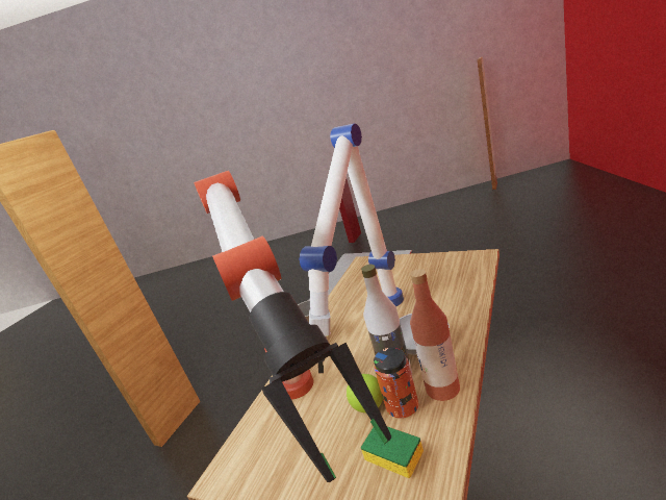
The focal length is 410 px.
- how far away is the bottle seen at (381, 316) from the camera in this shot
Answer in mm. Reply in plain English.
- I'd say 890 millimetres.
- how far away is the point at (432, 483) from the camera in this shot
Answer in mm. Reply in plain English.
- I'd say 730 millimetres.
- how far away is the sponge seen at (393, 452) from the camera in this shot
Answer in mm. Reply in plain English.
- I'd say 765 millimetres.
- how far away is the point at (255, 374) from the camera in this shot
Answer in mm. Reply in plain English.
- I'd say 2396 millimetres.
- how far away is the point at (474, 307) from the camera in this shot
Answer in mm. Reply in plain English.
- I'd say 1150 millimetres.
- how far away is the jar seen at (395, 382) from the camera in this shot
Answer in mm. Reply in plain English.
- I'd say 830 millimetres.
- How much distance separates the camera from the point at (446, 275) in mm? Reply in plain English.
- Maybe 1341 millimetres.
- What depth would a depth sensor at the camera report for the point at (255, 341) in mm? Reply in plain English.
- Close to 2713 millimetres.
